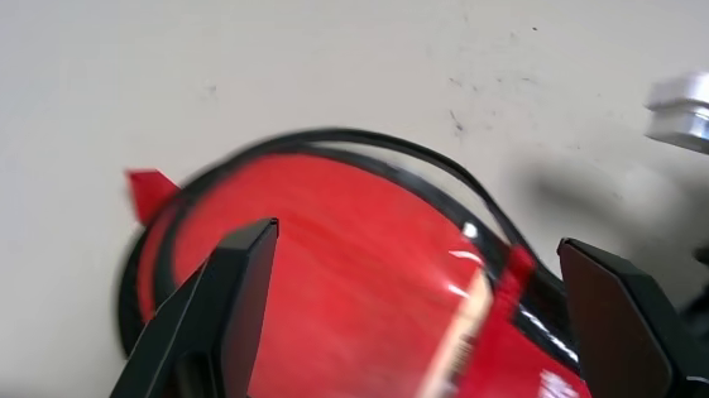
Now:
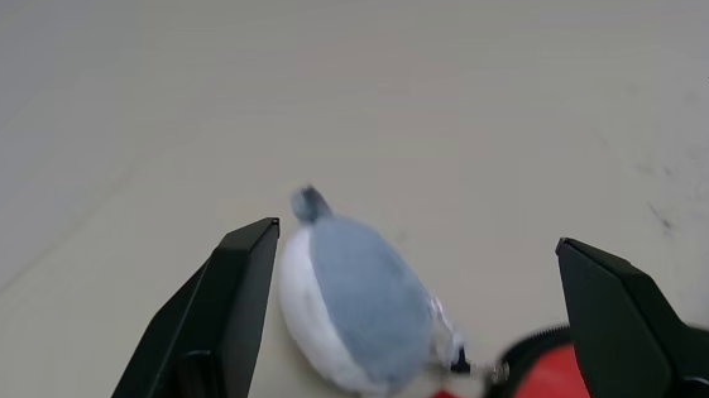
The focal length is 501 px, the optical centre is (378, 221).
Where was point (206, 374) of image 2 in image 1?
on the gripper
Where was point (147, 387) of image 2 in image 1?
on the gripper
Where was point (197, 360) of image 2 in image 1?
on the gripper
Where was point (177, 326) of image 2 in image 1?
on the gripper
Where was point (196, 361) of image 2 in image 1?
on the gripper
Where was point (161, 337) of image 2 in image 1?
on the gripper
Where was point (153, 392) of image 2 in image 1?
on the gripper
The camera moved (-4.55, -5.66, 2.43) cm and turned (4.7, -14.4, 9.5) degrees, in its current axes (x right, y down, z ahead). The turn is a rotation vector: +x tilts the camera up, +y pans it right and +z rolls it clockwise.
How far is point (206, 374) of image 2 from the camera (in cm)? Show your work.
In image 1: it moves with the camera, so can't triangulate
Estimated depth ≈ 8.0 cm
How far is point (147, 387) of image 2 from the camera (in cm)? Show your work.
In image 1: it moves with the camera, so can't triangulate
Estimated depth ≈ 7.2 cm
